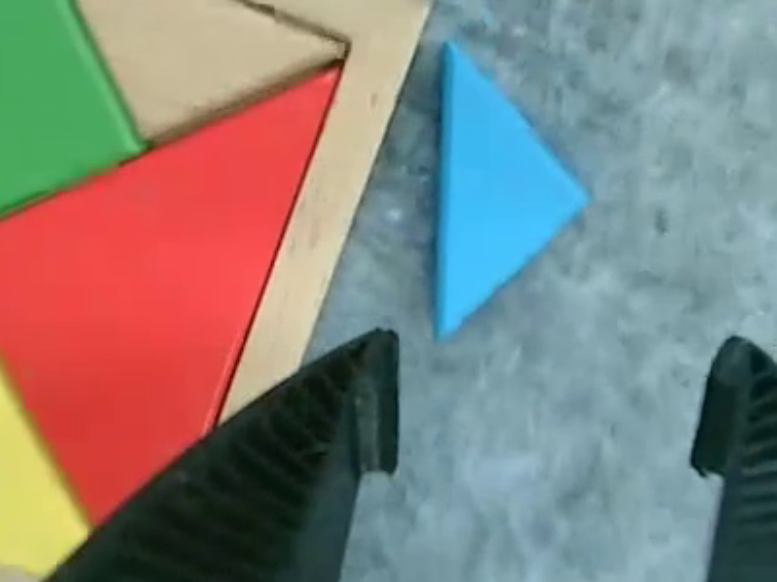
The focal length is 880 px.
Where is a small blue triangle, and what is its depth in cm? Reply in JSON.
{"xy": [505, 191], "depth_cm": 13.9}
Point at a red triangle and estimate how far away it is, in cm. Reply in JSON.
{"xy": [111, 296], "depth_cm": 13.9}
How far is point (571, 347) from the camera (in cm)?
15.1
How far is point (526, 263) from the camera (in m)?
0.149
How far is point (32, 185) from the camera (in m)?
0.135
